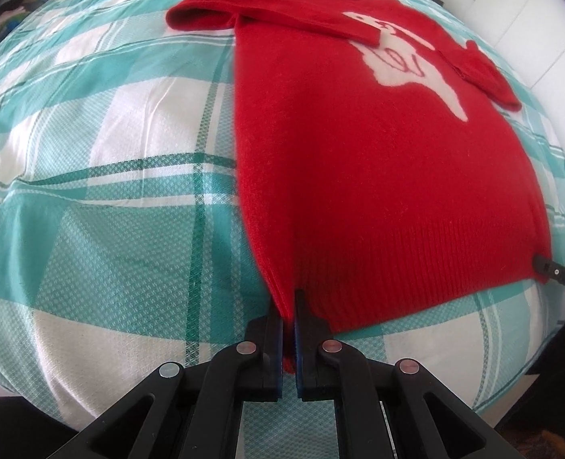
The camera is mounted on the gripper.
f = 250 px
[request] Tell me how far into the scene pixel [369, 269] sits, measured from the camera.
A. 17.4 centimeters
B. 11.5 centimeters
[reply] B. 11.5 centimeters
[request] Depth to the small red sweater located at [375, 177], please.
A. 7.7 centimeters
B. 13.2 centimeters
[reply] B. 13.2 centimeters
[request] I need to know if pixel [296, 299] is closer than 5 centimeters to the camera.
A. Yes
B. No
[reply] B. No
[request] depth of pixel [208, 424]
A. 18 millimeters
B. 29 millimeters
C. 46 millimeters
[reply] C. 46 millimeters
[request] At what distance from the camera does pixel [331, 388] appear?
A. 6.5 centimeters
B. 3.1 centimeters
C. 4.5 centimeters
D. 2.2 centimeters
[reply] A. 6.5 centimeters
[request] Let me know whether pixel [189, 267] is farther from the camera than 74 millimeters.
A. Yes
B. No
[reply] A. Yes
